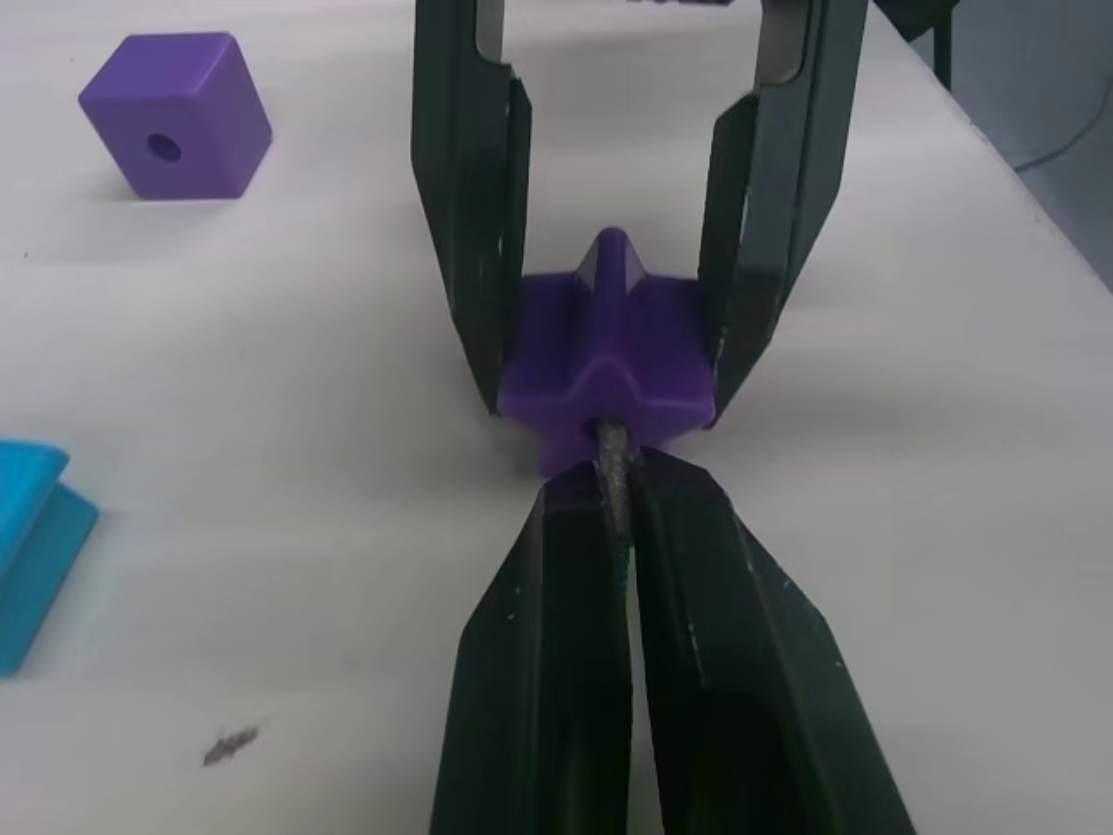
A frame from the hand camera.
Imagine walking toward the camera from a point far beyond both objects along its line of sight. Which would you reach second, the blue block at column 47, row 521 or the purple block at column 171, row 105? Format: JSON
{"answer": "the blue block"}

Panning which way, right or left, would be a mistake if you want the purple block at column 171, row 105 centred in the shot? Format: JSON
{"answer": "right"}

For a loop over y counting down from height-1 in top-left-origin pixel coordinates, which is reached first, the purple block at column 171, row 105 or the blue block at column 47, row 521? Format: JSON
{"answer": "the blue block"}

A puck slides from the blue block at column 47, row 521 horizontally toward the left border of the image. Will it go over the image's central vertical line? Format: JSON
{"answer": "no"}

